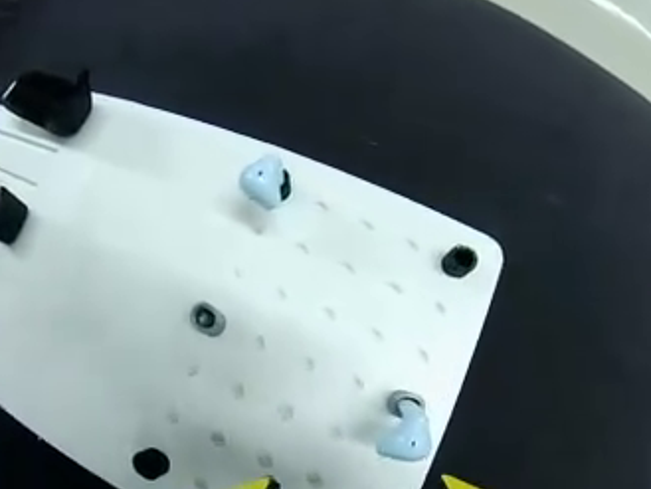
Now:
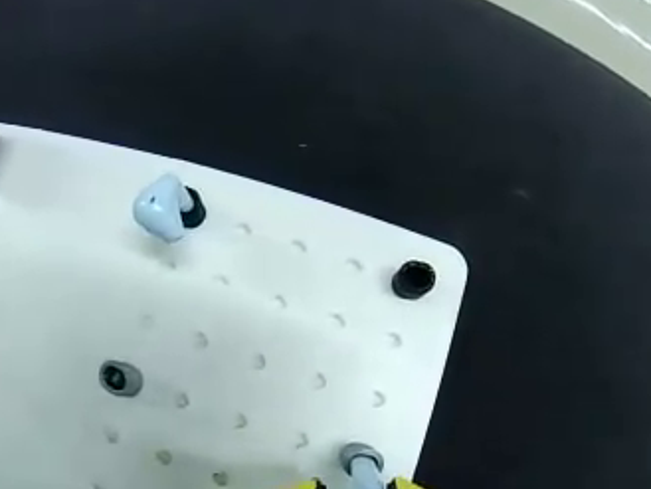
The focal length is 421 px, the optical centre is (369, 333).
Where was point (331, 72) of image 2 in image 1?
[398, 80]
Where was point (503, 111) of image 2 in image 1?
[543, 127]
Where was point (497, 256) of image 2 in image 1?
[530, 250]
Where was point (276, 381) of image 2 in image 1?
[341, 333]
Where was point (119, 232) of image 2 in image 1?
[215, 198]
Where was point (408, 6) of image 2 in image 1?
[466, 25]
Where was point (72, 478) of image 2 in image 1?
[147, 405]
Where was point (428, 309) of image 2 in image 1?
[469, 287]
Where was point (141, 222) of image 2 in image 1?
[247, 191]
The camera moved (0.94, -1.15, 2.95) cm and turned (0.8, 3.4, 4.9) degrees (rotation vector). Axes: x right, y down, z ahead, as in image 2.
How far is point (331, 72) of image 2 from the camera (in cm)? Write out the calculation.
Same point in image 1: (398, 80)
Lens distortion: too large to triangulate
Estimated depth: about 15.6 cm
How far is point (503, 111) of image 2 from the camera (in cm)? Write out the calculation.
Same point in image 1: (543, 127)
Lens distortion: too large to triangulate
Estimated depth: about 17.0 cm
